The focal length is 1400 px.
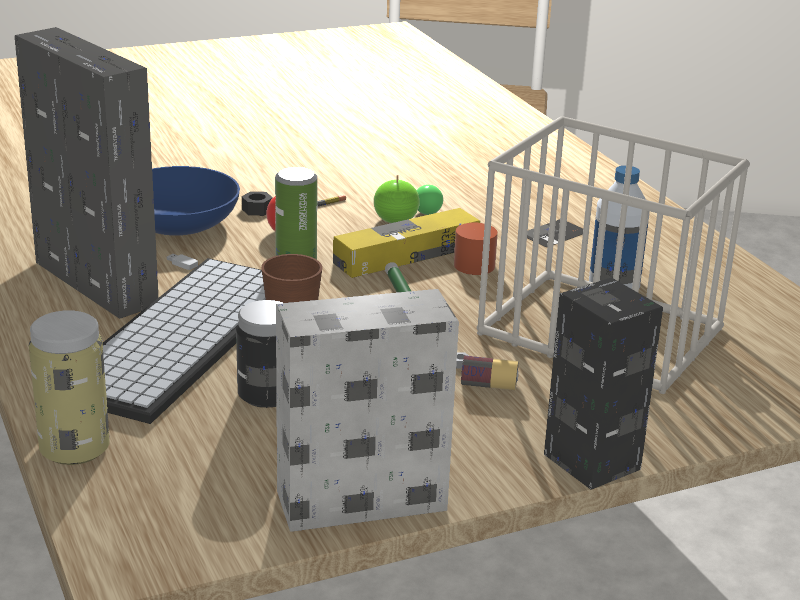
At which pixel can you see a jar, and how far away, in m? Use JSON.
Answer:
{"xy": [69, 387], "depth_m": 1.359}

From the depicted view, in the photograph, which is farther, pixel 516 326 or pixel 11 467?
pixel 11 467

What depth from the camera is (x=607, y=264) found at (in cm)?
177.0

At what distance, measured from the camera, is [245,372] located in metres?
1.497

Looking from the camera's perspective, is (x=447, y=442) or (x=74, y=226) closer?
(x=447, y=442)

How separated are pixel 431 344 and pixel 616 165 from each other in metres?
0.994

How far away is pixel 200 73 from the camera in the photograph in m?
2.501

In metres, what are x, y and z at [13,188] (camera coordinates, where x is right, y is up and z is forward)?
(-0.558, 0.161, 2.017)

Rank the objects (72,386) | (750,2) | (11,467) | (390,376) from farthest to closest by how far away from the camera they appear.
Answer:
(750,2) → (11,467) → (72,386) → (390,376)

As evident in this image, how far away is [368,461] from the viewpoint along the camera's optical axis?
51.48 inches

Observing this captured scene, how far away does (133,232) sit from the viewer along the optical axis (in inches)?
64.85

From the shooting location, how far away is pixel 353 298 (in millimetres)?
1294

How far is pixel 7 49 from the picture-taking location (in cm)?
416.6

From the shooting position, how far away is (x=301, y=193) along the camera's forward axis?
173.9cm

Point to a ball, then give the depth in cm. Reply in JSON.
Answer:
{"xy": [429, 199], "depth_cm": 195.8}

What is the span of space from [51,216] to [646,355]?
30.87 inches

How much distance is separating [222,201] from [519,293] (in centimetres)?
52.5

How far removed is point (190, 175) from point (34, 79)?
0.359m

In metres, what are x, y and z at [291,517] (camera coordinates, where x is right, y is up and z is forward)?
(-0.102, -0.204, 1.314)
